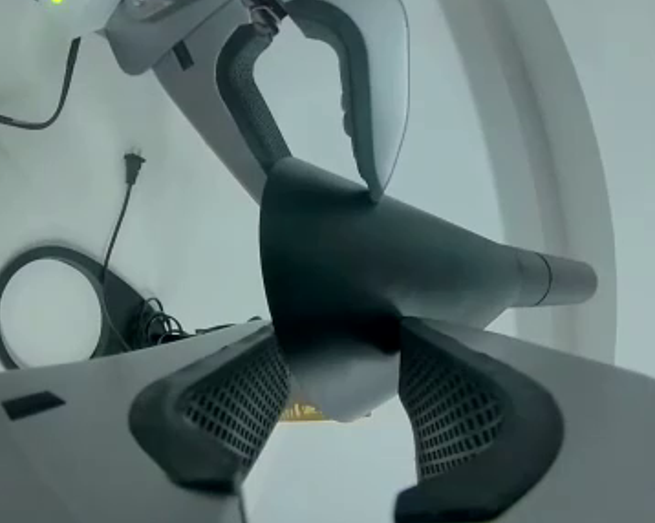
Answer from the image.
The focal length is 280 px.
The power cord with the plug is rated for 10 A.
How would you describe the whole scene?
Two pale grippers with dark, mesh-textured fingers are at a smooth, dark, cone-like object that narrows to a tube on the right. Behind it is a pale surface with a black cord ending in a two-prong plug. A dark ring-shaped object sits near the cord on the left.
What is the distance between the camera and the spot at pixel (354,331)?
102 millimeters
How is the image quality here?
The image is a bit soft, with a cool, greenish-grey cast.
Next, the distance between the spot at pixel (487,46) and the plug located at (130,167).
718 millimeters
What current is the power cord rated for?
10 A
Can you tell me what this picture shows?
A gripper's two dark, textured fingers are around a dark, tapered object with a narrow nozzle-like end, with a second similar gripper above and a black cable and plug on a pale surface.
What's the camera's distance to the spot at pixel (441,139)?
502 millimeters
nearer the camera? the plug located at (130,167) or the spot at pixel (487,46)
the plug located at (130,167)
